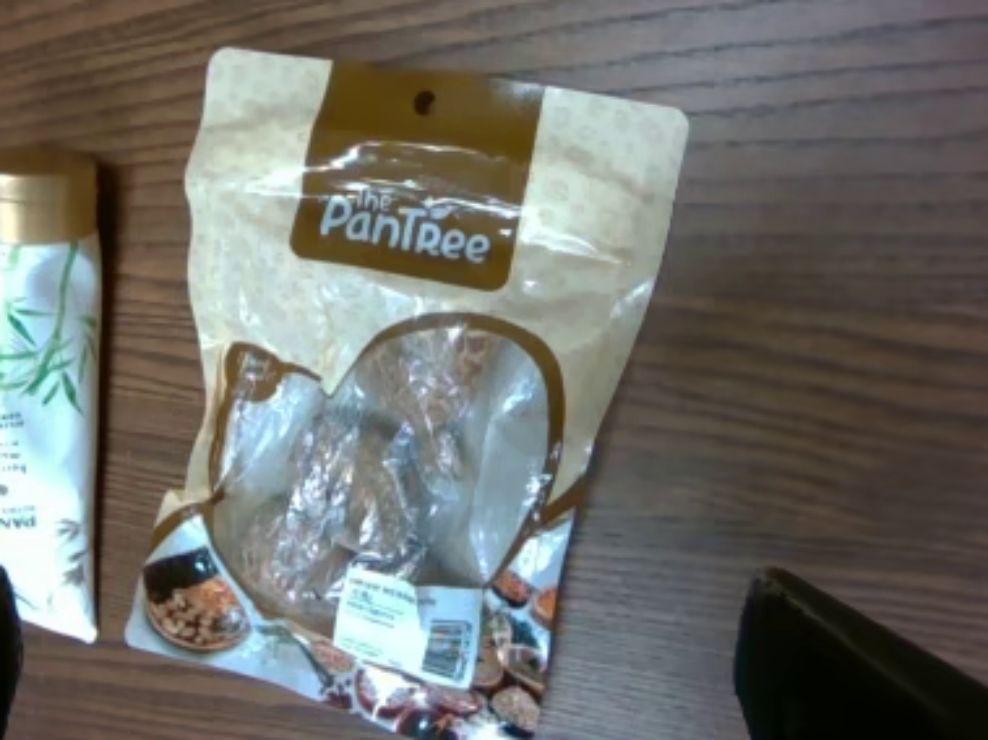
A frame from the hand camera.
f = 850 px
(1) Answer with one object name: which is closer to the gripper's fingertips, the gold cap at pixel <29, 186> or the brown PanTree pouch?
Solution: the brown PanTree pouch
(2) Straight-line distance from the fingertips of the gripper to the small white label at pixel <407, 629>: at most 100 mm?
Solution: no
